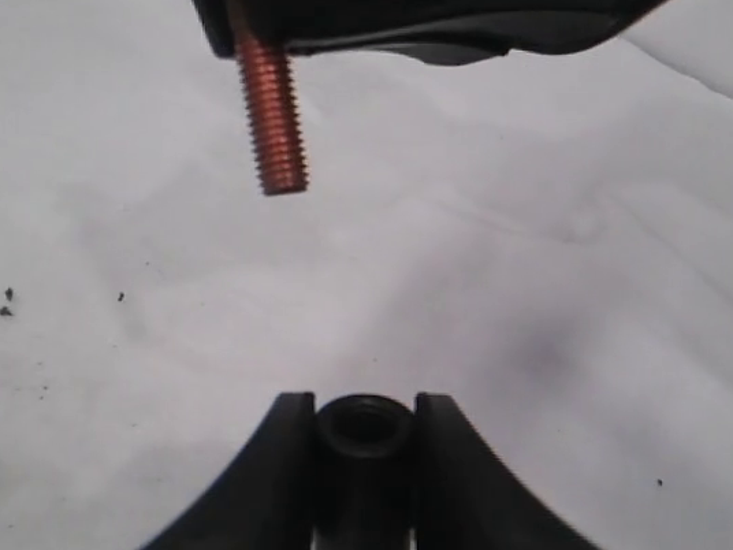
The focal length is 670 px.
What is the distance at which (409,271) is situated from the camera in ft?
1.03

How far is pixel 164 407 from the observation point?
231mm

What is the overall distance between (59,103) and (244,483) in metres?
0.29

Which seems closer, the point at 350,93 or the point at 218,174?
the point at 218,174

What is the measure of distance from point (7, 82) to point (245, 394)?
0.20 metres

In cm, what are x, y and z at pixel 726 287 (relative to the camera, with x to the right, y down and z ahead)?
(20.3, 0.7, 38.7)

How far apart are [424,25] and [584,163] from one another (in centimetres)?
34.6

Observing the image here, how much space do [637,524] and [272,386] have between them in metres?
0.15

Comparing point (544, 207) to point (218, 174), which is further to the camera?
point (544, 207)

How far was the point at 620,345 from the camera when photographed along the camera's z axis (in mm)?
325

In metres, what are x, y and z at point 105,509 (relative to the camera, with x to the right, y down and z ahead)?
(-0.077, 0.070, 0.203)

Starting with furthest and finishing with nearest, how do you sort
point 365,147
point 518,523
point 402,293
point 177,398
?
point 365,147 > point 402,293 > point 177,398 > point 518,523

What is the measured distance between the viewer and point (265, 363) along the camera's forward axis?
256mm

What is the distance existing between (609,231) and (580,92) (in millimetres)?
163

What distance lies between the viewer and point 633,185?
17.10 inches

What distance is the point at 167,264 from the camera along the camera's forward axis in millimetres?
274

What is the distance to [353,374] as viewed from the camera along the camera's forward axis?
0.870 feet

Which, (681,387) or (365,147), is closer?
(681,387)

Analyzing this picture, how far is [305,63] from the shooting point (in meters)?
0.41

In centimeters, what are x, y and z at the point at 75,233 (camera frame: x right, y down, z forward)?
(-11.6, -1.7, 27.0)

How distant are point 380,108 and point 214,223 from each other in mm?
152

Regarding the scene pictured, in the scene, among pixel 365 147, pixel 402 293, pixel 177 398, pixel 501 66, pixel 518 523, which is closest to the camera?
pixel 518 523

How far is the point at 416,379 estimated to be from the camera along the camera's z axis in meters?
0.27
